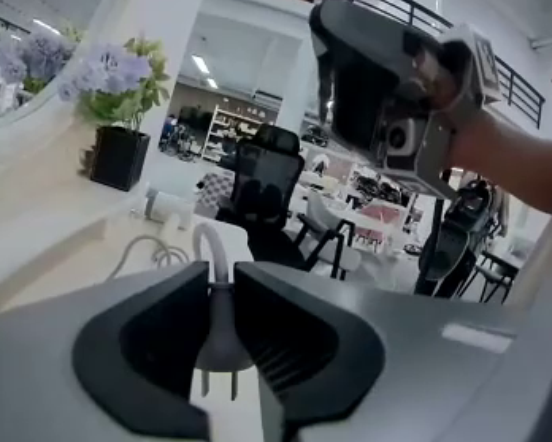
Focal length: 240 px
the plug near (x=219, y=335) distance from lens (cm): 10.7
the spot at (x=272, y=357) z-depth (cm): 9.5
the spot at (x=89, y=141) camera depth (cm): 36.6
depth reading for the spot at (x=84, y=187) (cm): 36.7
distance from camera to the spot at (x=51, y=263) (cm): 28.8
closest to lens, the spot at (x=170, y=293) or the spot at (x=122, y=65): spot at (x=170, y=293)
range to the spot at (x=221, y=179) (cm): 312.8
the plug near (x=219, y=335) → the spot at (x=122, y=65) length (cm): 37.4
